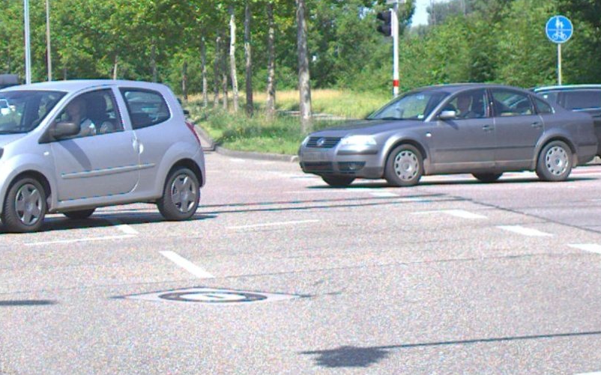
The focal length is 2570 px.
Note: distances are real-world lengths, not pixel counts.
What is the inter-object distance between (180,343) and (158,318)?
1.47m

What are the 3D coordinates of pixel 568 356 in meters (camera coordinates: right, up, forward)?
(1.40, -0.88, 13.53)

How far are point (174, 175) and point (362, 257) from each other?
5.82m

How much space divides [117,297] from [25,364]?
3.94 meters

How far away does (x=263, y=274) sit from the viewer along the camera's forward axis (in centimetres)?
1891

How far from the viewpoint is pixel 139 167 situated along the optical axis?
25.8 m

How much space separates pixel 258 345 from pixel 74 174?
37.9 feet

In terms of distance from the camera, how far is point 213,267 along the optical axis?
1969 centimetres

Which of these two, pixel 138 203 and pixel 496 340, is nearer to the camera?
pixel 496 340

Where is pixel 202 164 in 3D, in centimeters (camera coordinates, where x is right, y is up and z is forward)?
(-101, 24, 2667)

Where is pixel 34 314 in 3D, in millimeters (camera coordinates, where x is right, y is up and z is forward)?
(-1639, -782, 15801)

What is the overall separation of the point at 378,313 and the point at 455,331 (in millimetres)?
1104

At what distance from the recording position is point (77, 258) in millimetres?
20752

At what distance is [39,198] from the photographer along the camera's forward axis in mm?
24824

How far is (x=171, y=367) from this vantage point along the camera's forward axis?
42.6ft

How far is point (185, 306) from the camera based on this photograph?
16.4 meters

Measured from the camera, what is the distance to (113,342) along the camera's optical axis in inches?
556

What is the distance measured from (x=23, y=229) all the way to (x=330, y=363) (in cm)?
1256

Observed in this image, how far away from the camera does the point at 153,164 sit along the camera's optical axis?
25998 mm
